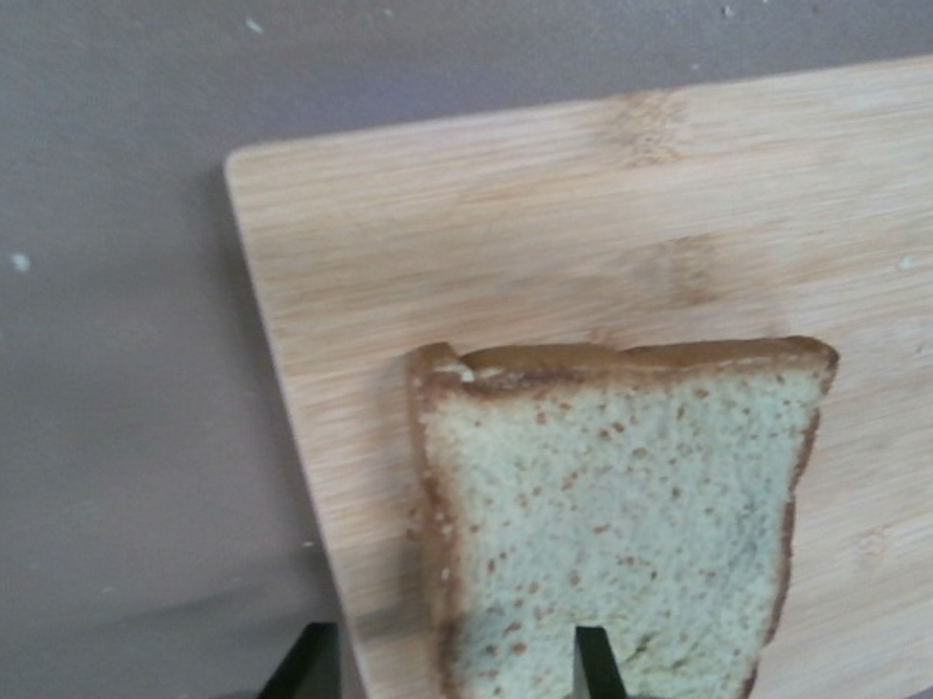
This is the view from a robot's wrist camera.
For a straight-on approach to the wooden cutting board at [673, 226], what lateral and vertical repositioning does the gripper need first (centimeters)? Roughly is fine. 6 centimeters to the right, 11 centimeters up
Tool tip moves 1 centimeter along its heading. Still short of the wooden cutting board at [673, 226] afterwards? yes
